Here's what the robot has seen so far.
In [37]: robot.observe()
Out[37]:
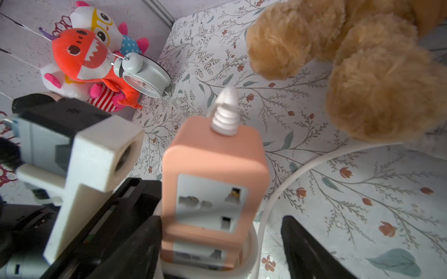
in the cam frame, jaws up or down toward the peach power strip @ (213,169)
Up.
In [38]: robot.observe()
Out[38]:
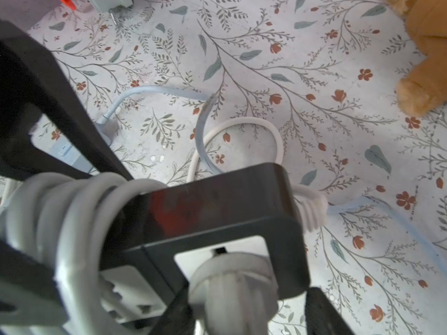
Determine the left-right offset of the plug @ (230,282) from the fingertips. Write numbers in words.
Seven millimetres left.
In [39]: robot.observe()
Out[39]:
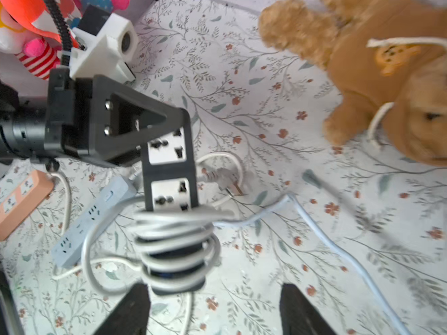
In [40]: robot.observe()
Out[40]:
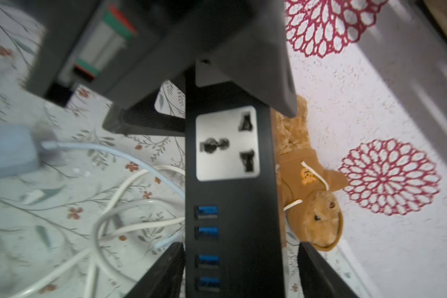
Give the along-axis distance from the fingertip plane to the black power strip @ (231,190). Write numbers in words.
Ten millimetres.
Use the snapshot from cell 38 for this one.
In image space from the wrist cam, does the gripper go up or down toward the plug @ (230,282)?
Up.
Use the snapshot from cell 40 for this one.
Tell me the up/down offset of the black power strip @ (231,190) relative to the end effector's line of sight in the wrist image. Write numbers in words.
Thirty-two millimetres up.
